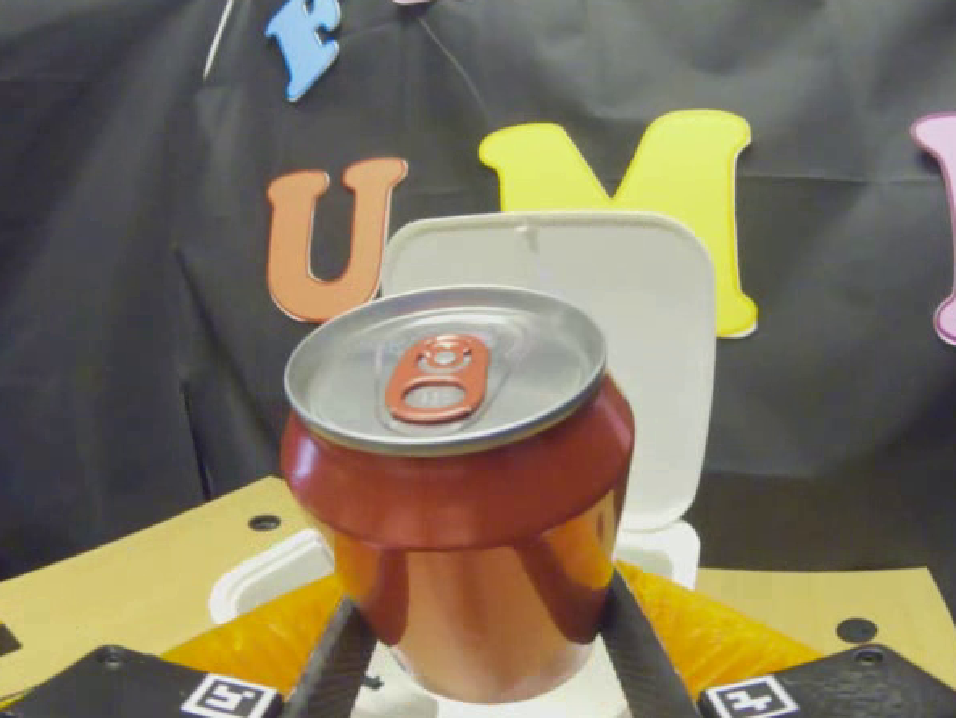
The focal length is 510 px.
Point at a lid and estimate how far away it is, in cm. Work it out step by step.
Position in the image: (448, 370)
Edges: (286, 383), (604, 358)
Span in the image = sqrt((604 - 286)**2 + (383 - 358)**2) = 319 px
Real span ~ 5.7 cm
Distance = focal length * real span / span in the image = 510 * 5.7 / 319 = 9.1 cm
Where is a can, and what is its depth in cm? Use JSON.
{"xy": [457, 438], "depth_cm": 7.2}
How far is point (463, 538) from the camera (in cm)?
7.4
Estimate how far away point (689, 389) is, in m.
0.247
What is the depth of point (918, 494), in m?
0.440
